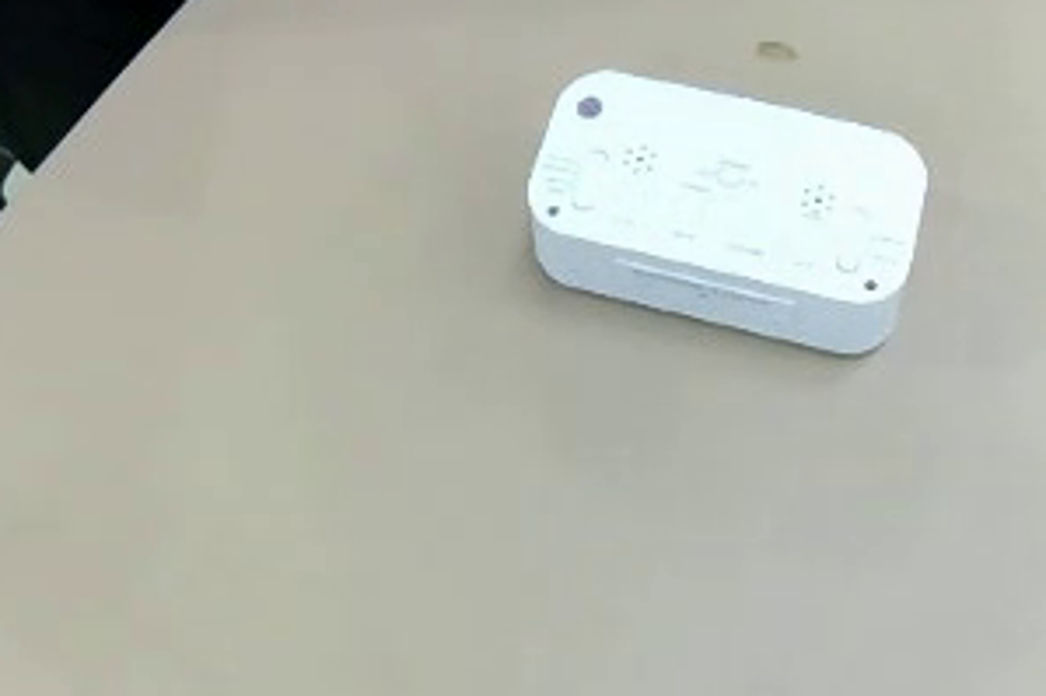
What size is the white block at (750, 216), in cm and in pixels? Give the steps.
Real size: about 13.8 cm
Endpoints: (532, 162), (916, 257)
Apparent size = sqrt((916 - 532)^2 + (257 - 162)^2) = 396 px
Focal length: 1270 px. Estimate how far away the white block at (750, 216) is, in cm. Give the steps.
Distance = focal length * real size / apparent size = 1270 * 13.8 / 396 = 44.3 cm
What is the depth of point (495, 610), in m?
0.440
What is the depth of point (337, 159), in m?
0.508
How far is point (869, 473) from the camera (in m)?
0.434
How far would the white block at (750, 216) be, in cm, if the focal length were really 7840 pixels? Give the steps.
Distance = focal length * real size / apparent size = 7840 * 13.8 / 396 = 273.2 cm
